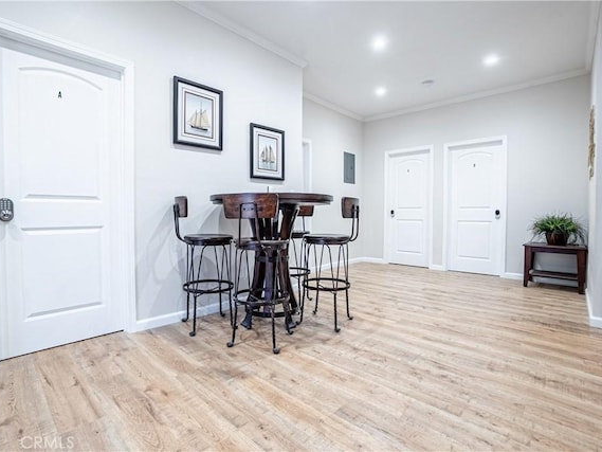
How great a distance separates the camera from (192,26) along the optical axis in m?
2.73

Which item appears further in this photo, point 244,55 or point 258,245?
point 244,55

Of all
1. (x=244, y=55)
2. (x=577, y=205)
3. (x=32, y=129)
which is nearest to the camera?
(x=32, y=129)

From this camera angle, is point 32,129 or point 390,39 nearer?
point 32,129

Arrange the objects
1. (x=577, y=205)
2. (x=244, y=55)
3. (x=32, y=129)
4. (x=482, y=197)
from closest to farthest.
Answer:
(x=32, y=129) → (x=244, y=55) → (x=577, y=205) → (x=482, y=197)

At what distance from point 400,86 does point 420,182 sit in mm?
1724

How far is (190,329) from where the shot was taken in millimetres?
2479

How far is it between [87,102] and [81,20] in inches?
20.7

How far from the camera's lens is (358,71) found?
13.6 ft

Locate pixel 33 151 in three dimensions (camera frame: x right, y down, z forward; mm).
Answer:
(-1728, -478, 1993)

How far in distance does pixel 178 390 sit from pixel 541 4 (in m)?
4.11

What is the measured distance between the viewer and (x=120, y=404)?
1.46 m

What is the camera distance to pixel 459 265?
5298 mm

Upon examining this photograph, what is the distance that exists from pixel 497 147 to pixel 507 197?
77 centimetres

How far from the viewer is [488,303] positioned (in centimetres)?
336

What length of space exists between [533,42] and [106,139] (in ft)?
14.2

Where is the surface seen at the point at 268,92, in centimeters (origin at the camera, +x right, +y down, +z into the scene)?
(-36, -144, 343)

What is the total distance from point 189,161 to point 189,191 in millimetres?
257

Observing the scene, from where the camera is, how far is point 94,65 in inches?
87.6

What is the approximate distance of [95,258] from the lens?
227 cm

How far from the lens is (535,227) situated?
14.2 feet

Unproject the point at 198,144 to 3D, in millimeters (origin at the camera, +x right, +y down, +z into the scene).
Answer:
(-904, -715, 2769)

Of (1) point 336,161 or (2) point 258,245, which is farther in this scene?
(1) point 336,161
